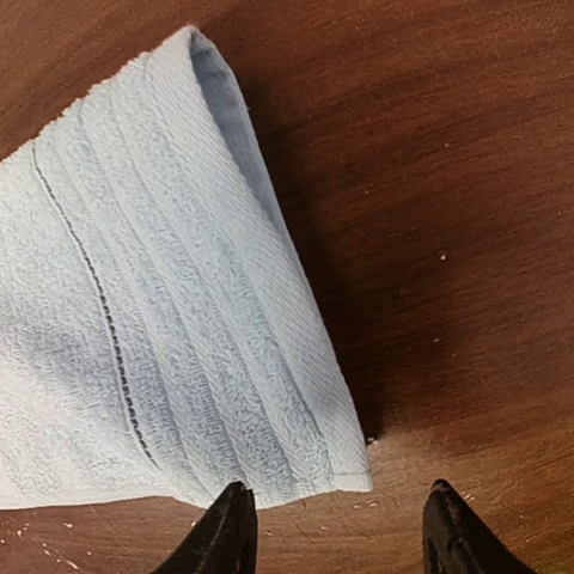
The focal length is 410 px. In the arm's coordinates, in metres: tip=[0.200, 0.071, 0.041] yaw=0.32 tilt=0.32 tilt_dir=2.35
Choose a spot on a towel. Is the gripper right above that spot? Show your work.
Towel: pixel (138, 349)
Spot straight below the gripper: (347, 459)
Error right in the picture: about -0.068 m
Error up in the picture: about 0.030 m
Picture right, in the arm's axes = (cos(yaw), sin(yaw)) = (cos(0.32), sin(0.32)) = (0.949, 0.315)
Picture up, in the arm's axes = (-sin(yaw), cos(yaw)) = (-0.315, 0.949)
Move = error right * picture right + error up * picture up = -0.068 * (0.949, 0.315) + 0.030 * (-0.315, 0.949) = (-0.074, 0.007) m
Goal = tip + move = (0.200, 0.071) + (-0.074, 0.007) = (0.126, 0.078) m
Distance to move = sqrt((-0.074)^2 + 0.007^2) = 0.074 m
Lined up (within 0.02 m)? 0.074 >= 0.02, so no
